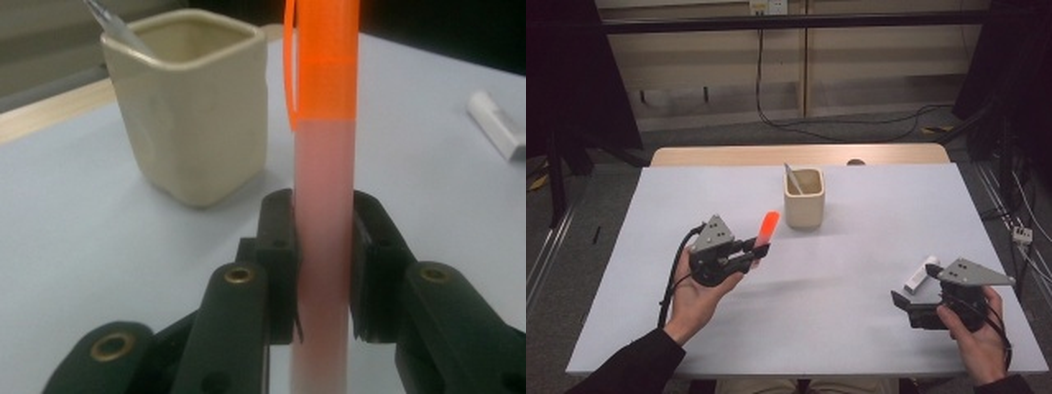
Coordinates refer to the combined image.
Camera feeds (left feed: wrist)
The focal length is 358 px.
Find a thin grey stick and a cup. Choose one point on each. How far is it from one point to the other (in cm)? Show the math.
Thin grey stick: at (115, 27), depth ≈ 20.3 cm
Cup: at (190, 102), depth ≈ 19.4 cm
Offset in the image plane ≈ 6.4 cm
Depth offset = 20.3 − 19.4 = 0.9 cm
Straight-line distance = √(offset in the image plane² + depth offset²) = √(6.4² + 0.9²) = 6.5 cm
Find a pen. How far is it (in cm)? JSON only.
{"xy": [324, 165], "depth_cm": 8.3}
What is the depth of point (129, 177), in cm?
28.1
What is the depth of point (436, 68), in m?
0.466
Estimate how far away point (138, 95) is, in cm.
20.5
